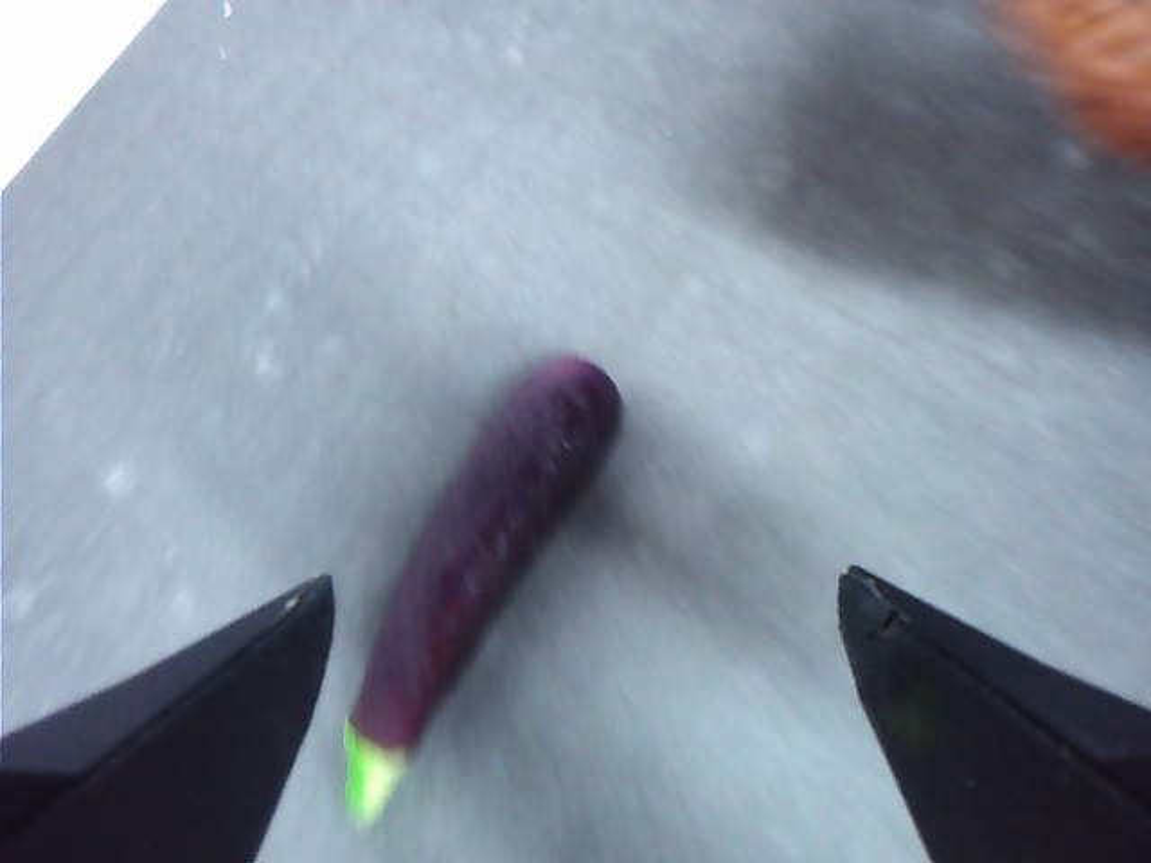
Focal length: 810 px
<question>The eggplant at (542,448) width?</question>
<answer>3.6 centimetres</answer>
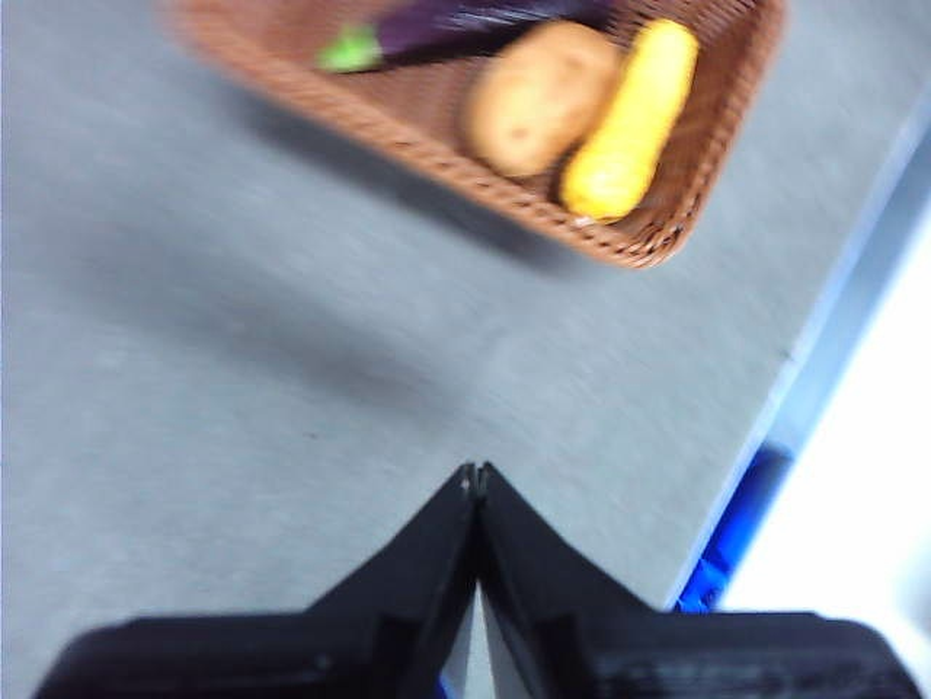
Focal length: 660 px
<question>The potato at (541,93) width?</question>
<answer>7.3 centimetres</answer>
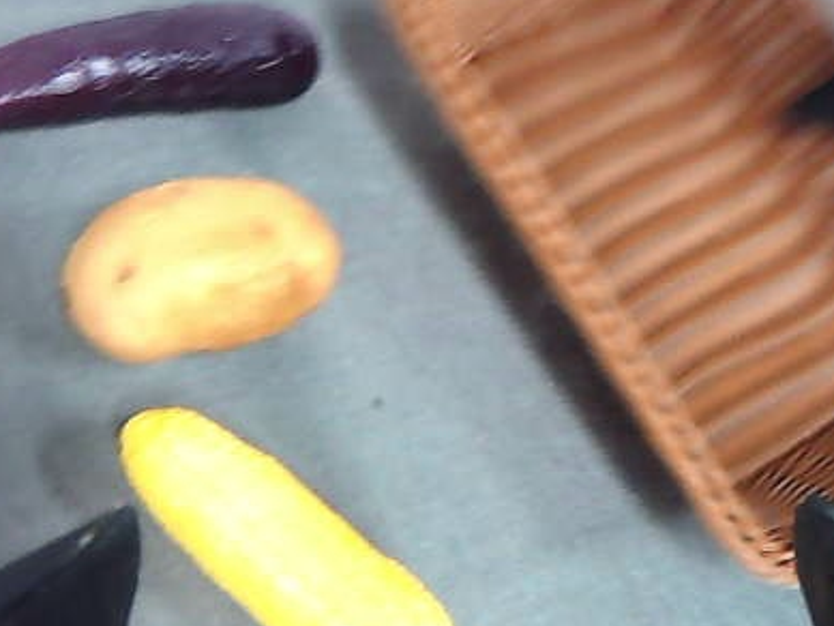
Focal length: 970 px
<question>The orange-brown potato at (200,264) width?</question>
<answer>5.9 centimetres</answer>
